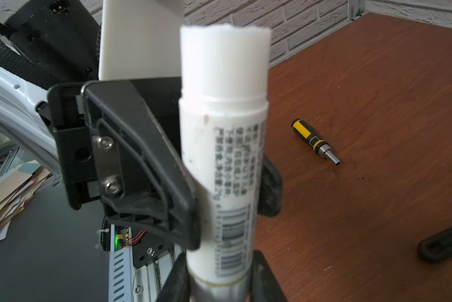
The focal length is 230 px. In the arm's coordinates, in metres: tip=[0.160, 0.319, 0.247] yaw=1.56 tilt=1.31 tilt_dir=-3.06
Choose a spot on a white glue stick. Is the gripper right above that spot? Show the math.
White glue stick: at (224, 146)
Going straight down, the gripper lands at: (216, 264)
Gap right in the image ~ 0.022 m
Gap up in the image ~ 0.005 m
Image right, in the arm's axes = (cos(yaw), sin(yaw)) = (cos(1.56), sin(1.56)) = (0.011, 1.000)
Image up, in the arm's axes = (-sin(yaw), cos(yaw)) = (-1.000, 0.011)
Move = gap right * image right + gap up * image up = 0.022 * (0.011, 1.000) + 0.005 * (-1.000, 0.011) = (-0.005, 0.022) m
Target = tip + move = (0.160, 0.319) + (-0.005, 0.022) = (0.155, 0.341) m
Length of the move = sqrt((-0.005)**2 + 0.022**2) = 0.023 m
Lined up (within 0.02 m)? 0.023 >= 0.02, so no
